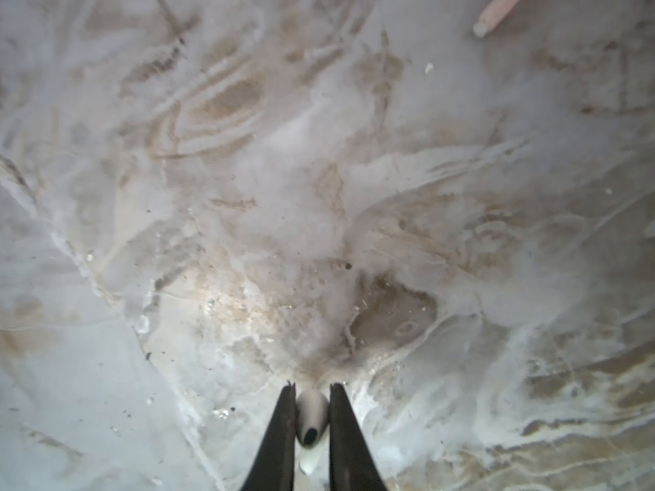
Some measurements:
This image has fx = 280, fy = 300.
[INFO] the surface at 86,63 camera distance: 4.0 in.
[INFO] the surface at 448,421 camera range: 4.8 in.
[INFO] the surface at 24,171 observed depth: 4.4 in.
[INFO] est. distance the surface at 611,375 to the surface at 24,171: 10.0 in.
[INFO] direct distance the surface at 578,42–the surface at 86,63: 7.1 in.
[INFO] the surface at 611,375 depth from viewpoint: 4.5 in.
